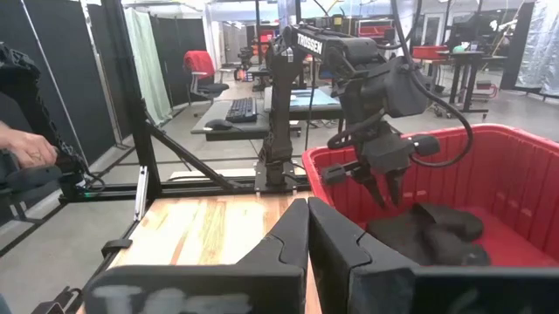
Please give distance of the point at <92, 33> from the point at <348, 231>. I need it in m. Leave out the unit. 4.20
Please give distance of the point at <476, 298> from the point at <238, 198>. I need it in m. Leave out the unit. 0.81
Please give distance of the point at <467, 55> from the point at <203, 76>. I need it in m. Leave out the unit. 4.09
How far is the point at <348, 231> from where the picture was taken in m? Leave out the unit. 0.08
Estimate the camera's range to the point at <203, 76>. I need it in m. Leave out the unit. 4.42
